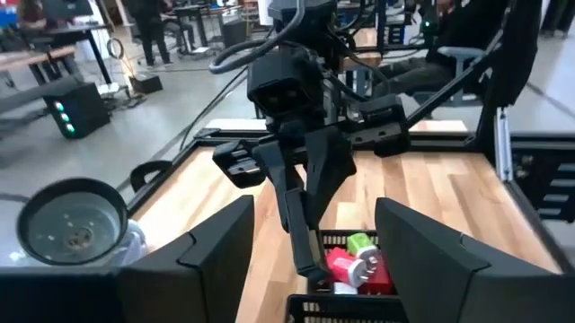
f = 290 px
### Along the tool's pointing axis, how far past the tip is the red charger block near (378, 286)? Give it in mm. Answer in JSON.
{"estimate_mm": 216}

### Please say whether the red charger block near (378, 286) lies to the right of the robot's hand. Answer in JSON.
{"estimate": true}

